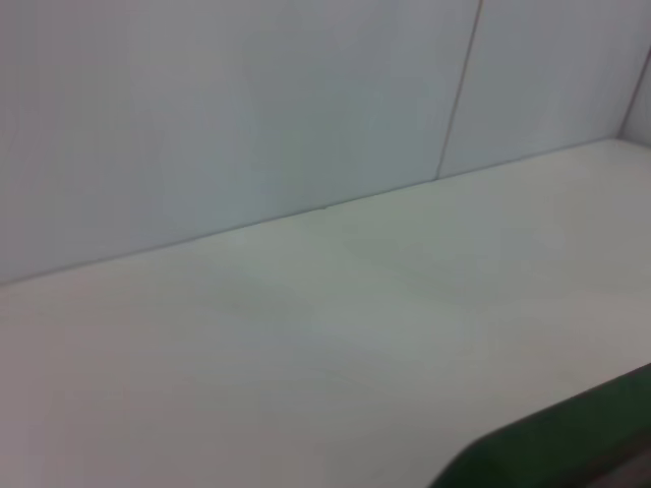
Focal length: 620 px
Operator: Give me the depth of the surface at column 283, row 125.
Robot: 39.4 centimetres
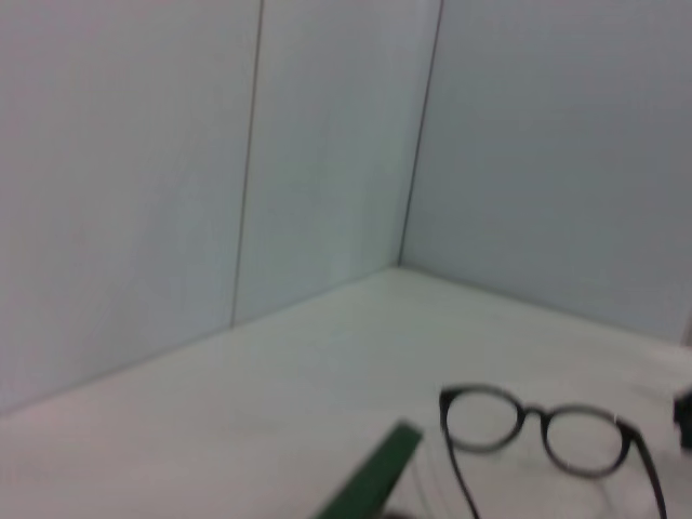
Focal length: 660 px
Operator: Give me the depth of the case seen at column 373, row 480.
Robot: 32.2 centimetres
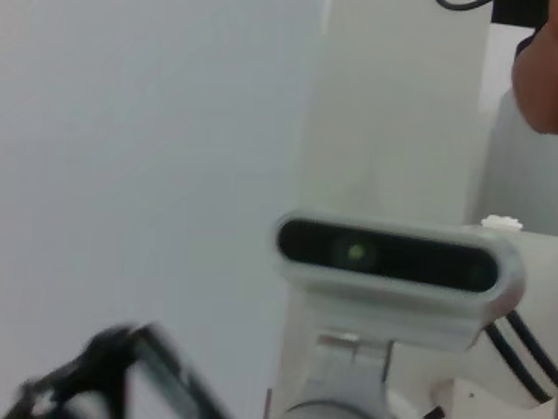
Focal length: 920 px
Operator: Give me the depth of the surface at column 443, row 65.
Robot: 186.7 centimetres
